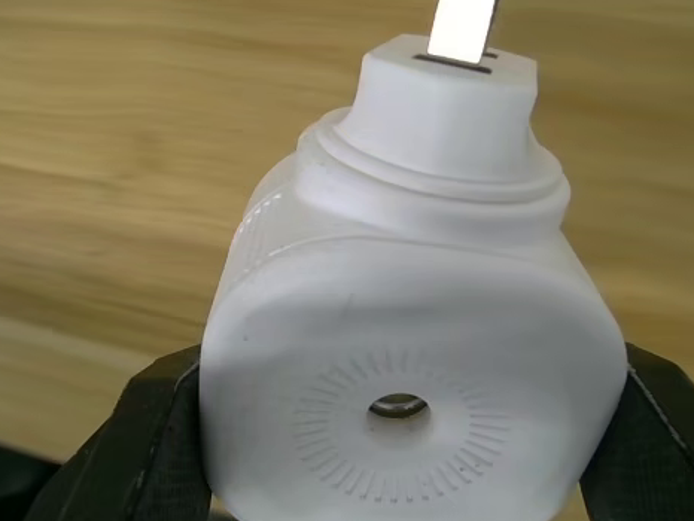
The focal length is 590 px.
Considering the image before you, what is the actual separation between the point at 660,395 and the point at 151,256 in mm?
171

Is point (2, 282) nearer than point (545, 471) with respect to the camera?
No

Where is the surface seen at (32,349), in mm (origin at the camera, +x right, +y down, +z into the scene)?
(-125, 35, 226)

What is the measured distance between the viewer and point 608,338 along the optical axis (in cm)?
7.2

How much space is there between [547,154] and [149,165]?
0.15 meters

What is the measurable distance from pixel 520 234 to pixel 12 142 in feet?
0.66

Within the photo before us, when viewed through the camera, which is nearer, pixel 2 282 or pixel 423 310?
pixel 423 310

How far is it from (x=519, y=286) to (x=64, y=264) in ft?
0.63

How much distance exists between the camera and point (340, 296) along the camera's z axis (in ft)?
0.22

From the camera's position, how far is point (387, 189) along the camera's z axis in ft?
0.22

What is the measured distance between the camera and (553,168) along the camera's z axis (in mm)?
74

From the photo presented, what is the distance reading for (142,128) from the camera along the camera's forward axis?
193 millimetres

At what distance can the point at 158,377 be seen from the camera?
0.260ft

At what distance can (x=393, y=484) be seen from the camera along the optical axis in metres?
0.09

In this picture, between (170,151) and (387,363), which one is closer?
(387,363)

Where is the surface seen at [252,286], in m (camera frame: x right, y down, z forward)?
(-0.011, 0.003, 0.069)

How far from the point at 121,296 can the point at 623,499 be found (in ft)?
0.59

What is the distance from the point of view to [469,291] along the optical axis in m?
0.07

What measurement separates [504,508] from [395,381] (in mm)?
29

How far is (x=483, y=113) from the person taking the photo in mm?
65

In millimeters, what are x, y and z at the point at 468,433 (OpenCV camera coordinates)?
(17, 24, 80)
